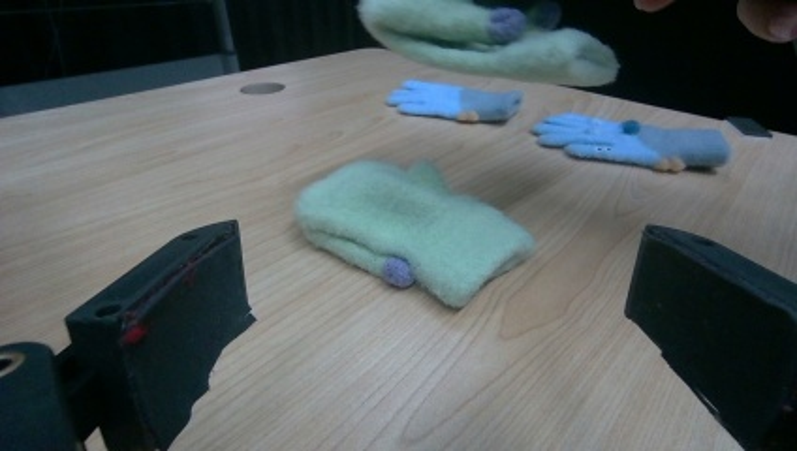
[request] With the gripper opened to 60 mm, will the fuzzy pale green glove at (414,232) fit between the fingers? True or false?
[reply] False.
